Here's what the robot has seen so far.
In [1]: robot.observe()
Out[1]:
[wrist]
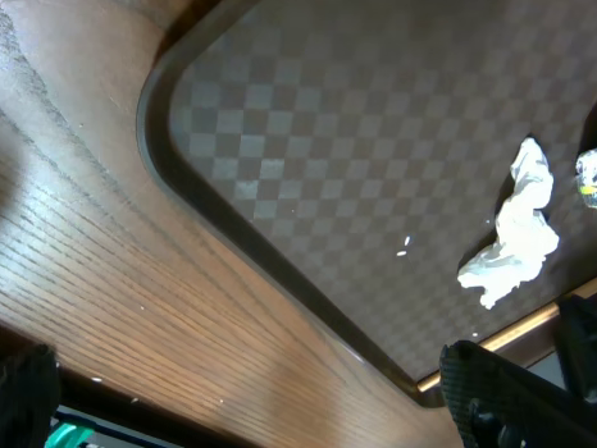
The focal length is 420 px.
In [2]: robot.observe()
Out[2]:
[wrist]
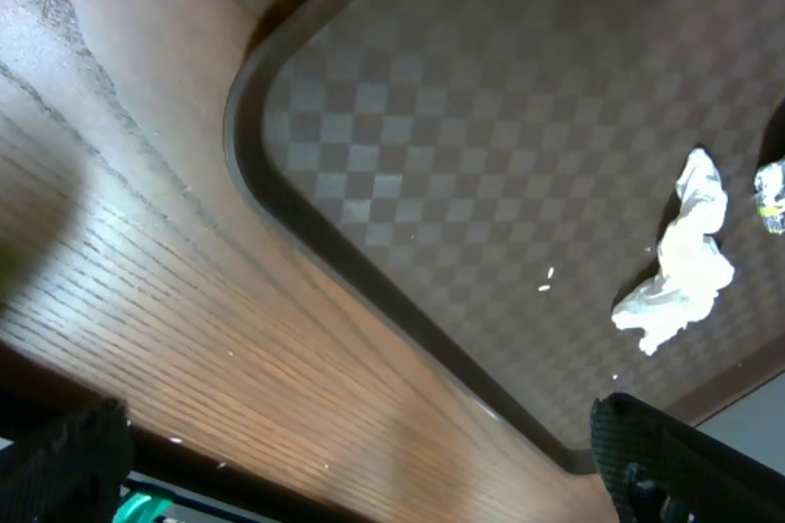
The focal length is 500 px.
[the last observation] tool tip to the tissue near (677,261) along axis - 6.7 inches
